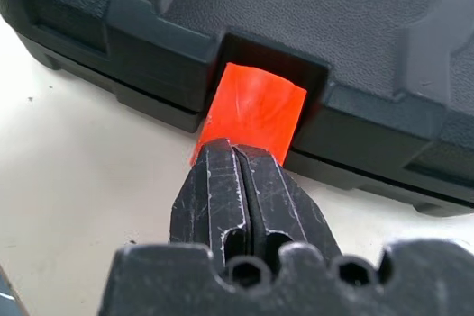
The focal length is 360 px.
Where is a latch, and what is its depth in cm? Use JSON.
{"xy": [253, 107], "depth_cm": 10.7}
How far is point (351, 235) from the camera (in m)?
0.14
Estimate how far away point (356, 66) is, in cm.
11.0
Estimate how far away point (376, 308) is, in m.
0.04
